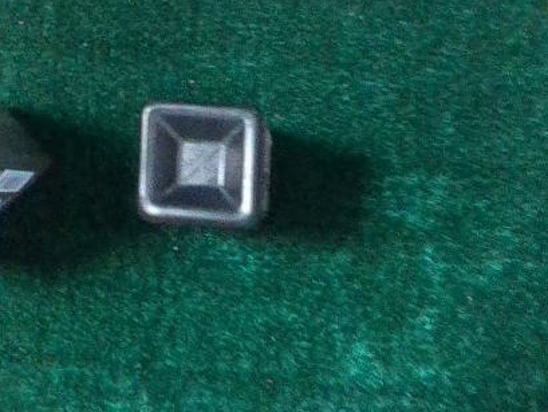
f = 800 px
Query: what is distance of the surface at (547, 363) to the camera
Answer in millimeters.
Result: It's 340 mm away.
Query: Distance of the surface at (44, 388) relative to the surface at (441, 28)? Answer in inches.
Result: Just about 9.0 in.
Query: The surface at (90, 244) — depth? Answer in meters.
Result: That's 0.347 m.
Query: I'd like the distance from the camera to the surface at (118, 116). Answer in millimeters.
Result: Depth: 347 mm.
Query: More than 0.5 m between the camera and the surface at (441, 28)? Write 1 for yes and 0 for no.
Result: 0
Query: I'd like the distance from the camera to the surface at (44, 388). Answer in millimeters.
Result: That's 346 mm.
